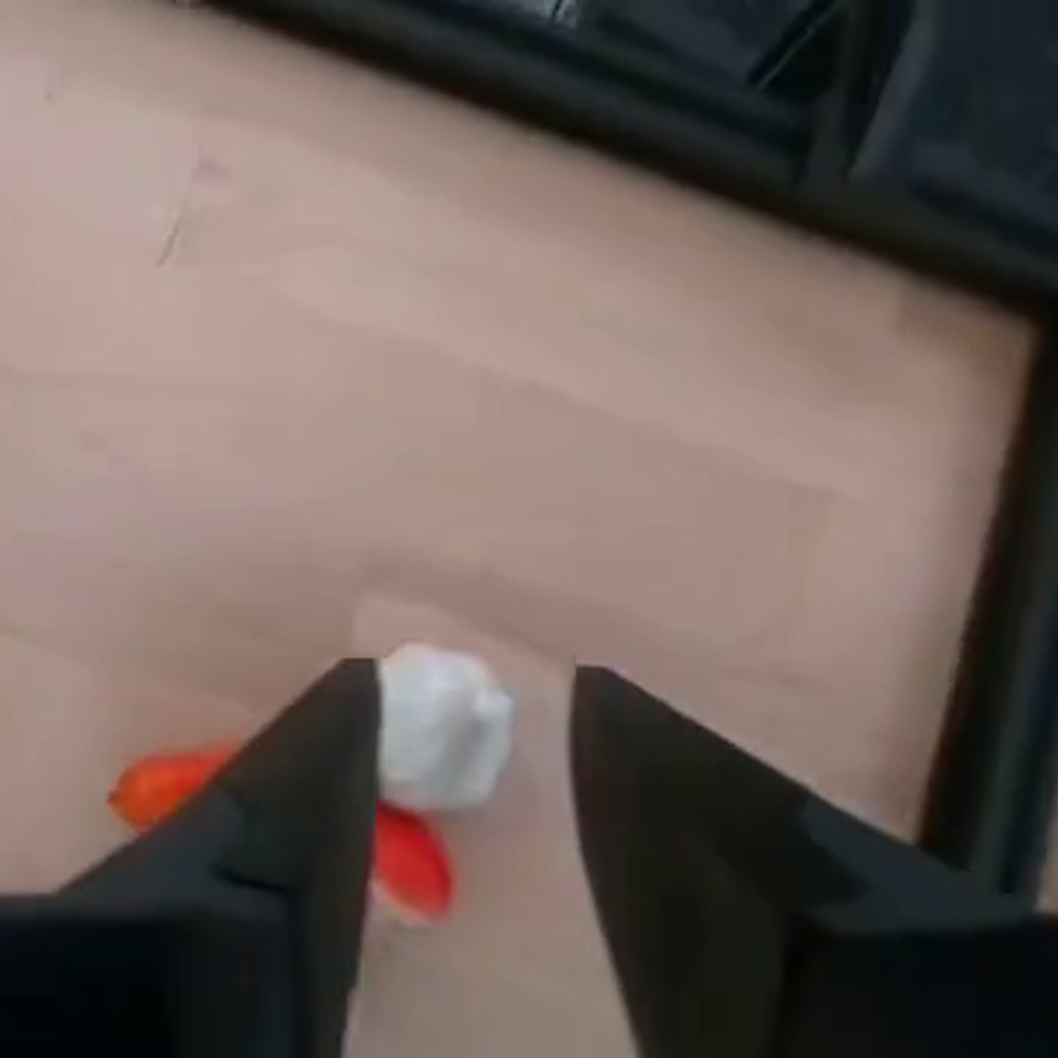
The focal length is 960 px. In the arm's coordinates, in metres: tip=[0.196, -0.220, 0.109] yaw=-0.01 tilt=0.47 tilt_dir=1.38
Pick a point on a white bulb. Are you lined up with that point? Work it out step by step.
White bulb: at (442, 730)
Where the gripper would land: (399, 667)
Error right in the picture ≈ 0.008 m
Error up in the picture ≈ -0.013 m
Picture right, in the arm's axes = (cos(yaw), sin(yaw)) = (cos(-0.01), sin(-0.01)) = (1.000, -0.010)
Picture up, in the arm's axes = (-sin(yaw), cos(yaw)) = (0.010, 1.000)
Move = error right × picture right + error up × picture up = 0.008 × (1.000, -0.010) + (-0.013) × (0.010, 1.000) = (0.008, -0.013) m
New position = tip + move = (0.196, -0.220) + (0.008, -0.013) = (0.204, -0.233) m
Distance to move = √(0.008² + (-0.013)²) = 0.015 m
Lined up (within 0.02 m)? 0.015 < 0.02, so yes
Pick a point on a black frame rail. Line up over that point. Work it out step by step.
Black frame rail: at (1038, 589)
Where the gripper would land: (399, 667)
Error right in the picture ≈ 0.161 m
Error up in the picture ≈ 0.019 m
Picture right, in the arm's axes = (cos(yaw), sin(yaw)) = (cos(-0.01), sin(-0.01)) = (1.000, -0.010)
Picture up, in the arm's axes = (-sin(yaw), cos(yaw)) = (0.010, 1.000)
Move = error right × picture right + error up × picture up = 0.161 × (1.000, -0.010) + 0.019 × (0.010, 1.000) = (0.161, 0.017) m
New position = tip + move = (0.196, -0.220) + (0.161, 0.017) = (0.357, -0.203) m
Distance to move = √(0.161² + 0.017²) = 0.162 m
Lined up already (within 0.02 m)? 0.162 ≥ 0.02, so no
